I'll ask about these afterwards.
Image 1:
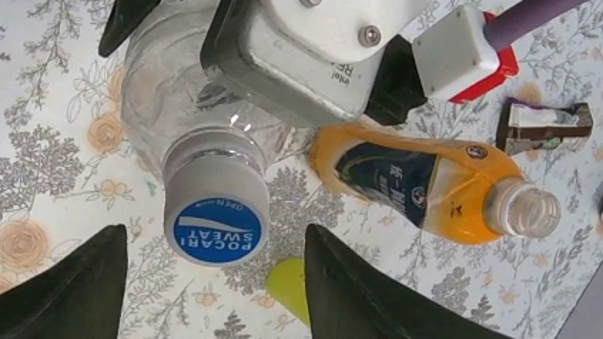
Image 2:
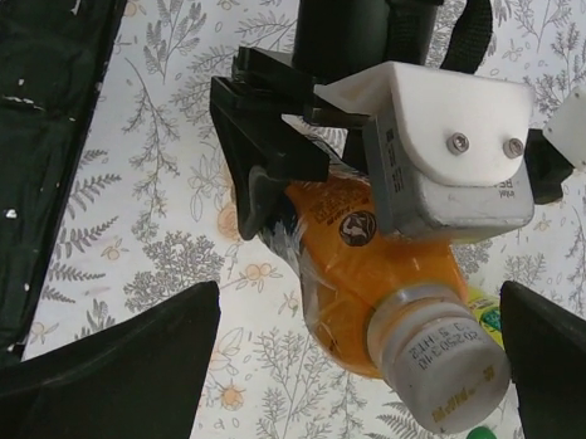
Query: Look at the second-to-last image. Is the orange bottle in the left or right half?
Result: Right
